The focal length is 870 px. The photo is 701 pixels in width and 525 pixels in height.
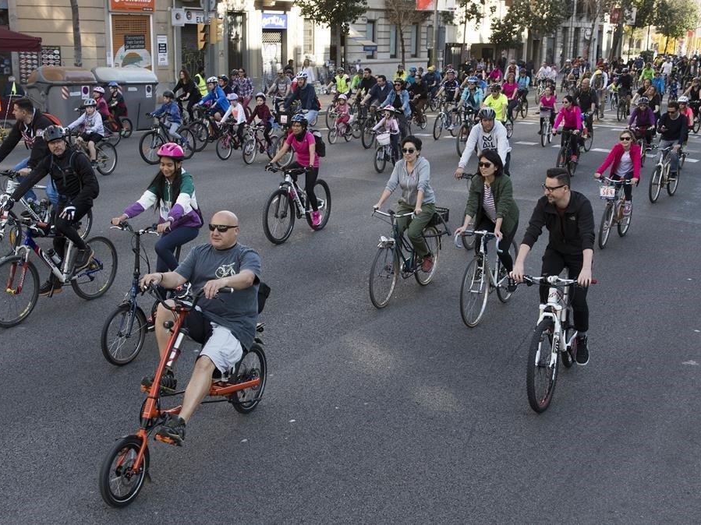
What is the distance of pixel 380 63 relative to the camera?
47447 mm

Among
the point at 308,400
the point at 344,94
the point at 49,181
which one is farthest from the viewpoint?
the point at 344,94

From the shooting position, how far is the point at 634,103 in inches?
833

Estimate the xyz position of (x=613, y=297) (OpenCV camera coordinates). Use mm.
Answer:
(2869, 388, 9338)

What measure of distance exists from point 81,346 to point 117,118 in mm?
13847

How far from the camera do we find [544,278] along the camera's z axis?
21.0ft

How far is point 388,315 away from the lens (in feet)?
28.3

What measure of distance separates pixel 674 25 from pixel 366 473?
7734 cm

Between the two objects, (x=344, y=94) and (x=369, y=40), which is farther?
(x=369, y=40)

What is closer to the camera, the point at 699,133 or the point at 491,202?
the point at 491,202

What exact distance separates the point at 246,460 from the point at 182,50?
30122 mm

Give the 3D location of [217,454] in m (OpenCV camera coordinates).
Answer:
(-0.85, 1.24, 5.65)

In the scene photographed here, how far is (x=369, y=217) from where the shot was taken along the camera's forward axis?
42.8ft

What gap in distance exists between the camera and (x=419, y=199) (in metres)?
8.97

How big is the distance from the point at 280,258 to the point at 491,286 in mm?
2853

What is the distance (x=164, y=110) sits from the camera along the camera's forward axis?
734 inches

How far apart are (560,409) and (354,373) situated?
5.53 ft

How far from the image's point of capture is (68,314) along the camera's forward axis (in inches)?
331

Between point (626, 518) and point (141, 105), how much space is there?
2084 cm

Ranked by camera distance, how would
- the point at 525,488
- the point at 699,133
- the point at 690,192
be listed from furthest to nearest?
the point at 699,133, the point at 690,192, the point at 525,488

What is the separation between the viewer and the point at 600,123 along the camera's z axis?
29678 millimetres

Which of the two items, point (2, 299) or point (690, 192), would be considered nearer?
point (2, 299)

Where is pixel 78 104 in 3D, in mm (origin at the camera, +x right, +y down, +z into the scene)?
(-6801, -3954, 22108)
